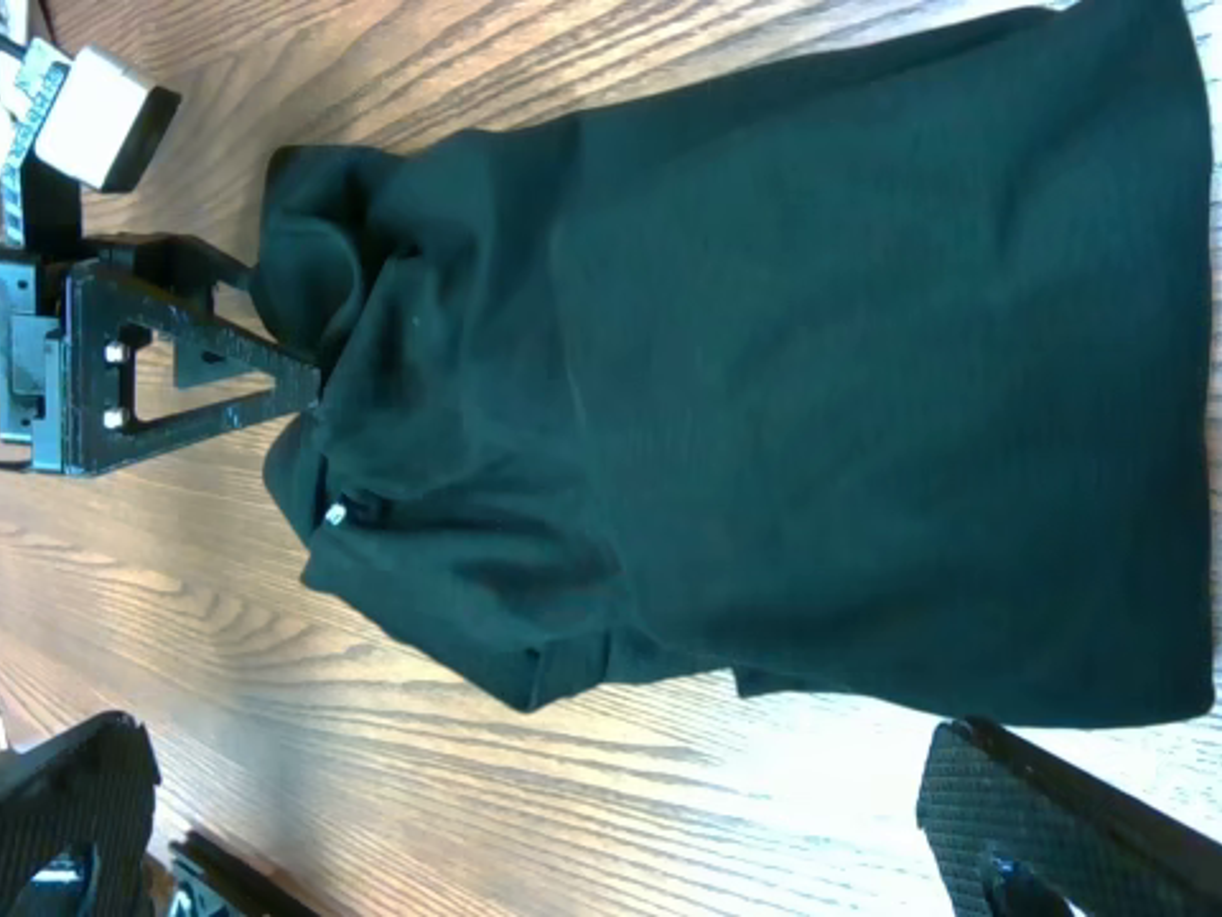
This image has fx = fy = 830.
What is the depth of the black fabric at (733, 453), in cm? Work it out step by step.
Real size: about 17.1 cm
Edges: (733, 75), (733, 668)
Apparent size = 668 - 75 = 593 px
Distance from the camera = focal length * real size / apparent size = 830 * 17.1 / 593 = 23.9 cm
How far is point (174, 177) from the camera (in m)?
0.430
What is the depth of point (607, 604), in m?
0.274
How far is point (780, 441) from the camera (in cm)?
22.5
